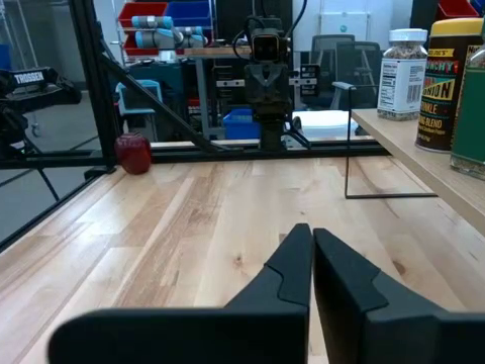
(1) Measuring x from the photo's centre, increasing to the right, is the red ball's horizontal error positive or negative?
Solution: negative
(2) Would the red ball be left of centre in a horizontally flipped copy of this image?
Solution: no
